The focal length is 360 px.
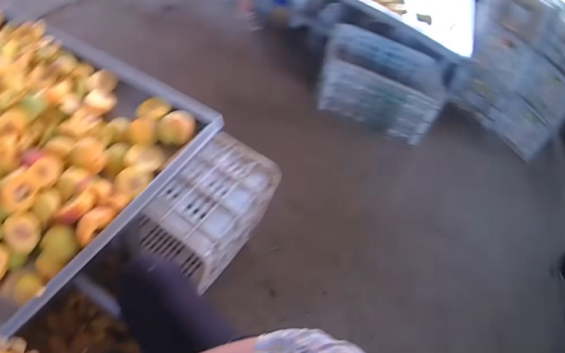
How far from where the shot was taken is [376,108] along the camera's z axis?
55.53 inches

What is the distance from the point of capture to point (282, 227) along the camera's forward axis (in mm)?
1132

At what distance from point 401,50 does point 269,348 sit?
153.3 centimetres

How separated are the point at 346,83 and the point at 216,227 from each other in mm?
898

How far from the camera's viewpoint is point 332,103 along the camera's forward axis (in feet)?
4.823

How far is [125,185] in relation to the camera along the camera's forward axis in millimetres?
580

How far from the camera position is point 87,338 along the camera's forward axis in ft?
1.958

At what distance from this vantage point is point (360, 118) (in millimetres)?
1474

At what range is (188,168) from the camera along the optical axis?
29.18 inches

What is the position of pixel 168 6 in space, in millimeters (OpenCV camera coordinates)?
(-668, -1070, 1958)

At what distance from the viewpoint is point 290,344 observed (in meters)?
0.367

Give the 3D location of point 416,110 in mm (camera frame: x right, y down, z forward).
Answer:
(576, -246, 1389)

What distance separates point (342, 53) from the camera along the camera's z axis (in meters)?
1.506

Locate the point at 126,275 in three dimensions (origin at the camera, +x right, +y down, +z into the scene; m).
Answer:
(-0.264, 0.183, 0.568)
